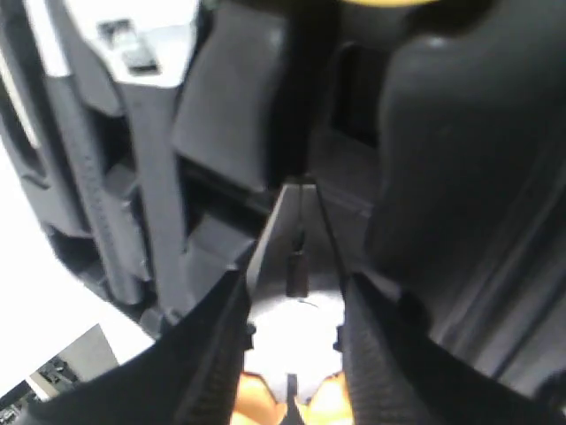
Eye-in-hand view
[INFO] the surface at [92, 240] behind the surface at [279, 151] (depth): 5.6 inches
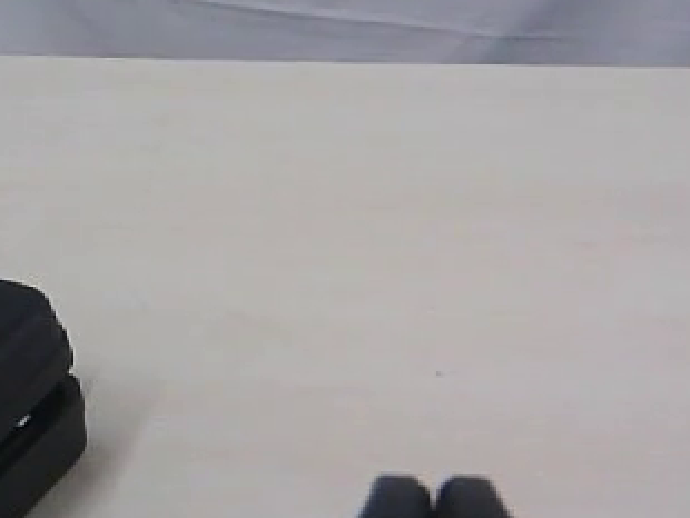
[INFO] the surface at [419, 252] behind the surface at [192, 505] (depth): 4.7 inches
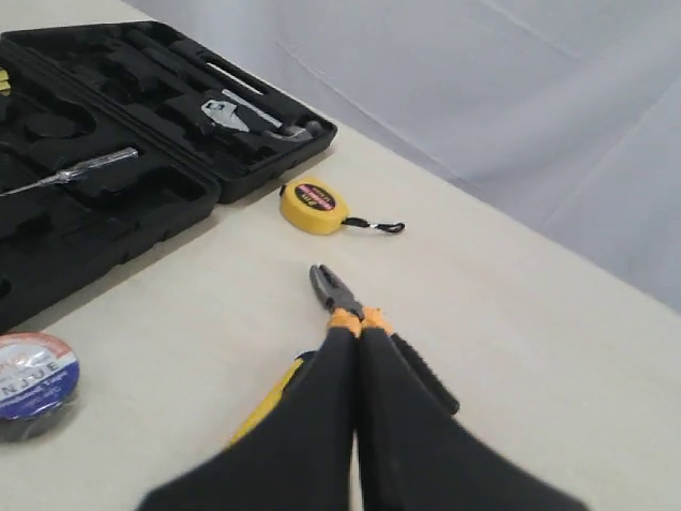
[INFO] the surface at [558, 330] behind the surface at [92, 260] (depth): 7.0 inches
